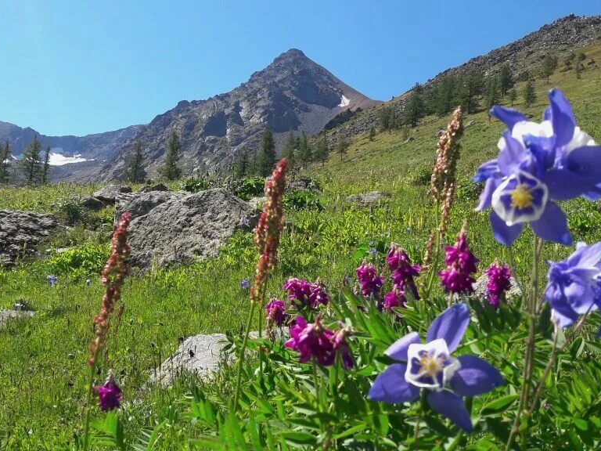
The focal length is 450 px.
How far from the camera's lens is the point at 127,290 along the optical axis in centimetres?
767

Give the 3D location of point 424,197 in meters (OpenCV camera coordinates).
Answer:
(3.34, -0.75, 12.29)

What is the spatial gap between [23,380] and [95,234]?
8097 mm

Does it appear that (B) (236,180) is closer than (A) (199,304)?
No

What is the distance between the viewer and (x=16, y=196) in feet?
58.7

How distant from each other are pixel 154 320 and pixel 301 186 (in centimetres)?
1083

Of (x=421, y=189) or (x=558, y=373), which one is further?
(x=421, y=189)

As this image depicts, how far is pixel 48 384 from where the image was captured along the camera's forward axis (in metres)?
4.44

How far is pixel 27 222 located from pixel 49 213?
181cm

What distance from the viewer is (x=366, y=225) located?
976 centimetres

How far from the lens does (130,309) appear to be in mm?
6568

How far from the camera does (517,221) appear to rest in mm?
1062

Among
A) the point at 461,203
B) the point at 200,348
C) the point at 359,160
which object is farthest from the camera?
the point at 359,160

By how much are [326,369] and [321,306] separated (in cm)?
115

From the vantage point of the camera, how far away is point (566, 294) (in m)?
1.05

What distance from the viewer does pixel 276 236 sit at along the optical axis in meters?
1.60

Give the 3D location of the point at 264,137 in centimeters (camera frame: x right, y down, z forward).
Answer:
(-559, -1351, 6962)

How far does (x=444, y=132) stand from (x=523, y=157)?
4.28ft

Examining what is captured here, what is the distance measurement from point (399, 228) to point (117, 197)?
387 inches

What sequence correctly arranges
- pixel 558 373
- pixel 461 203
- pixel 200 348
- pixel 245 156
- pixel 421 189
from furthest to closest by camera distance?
pixel 245 156 > pixel 421 189 > pixel 461 203 > pixel 200 348 > pixel 558 373

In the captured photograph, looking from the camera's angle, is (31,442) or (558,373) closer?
(558,373)

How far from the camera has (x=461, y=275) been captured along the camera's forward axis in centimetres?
214

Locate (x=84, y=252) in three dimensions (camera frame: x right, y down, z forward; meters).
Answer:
(-4.83, 0.60, 10.11)
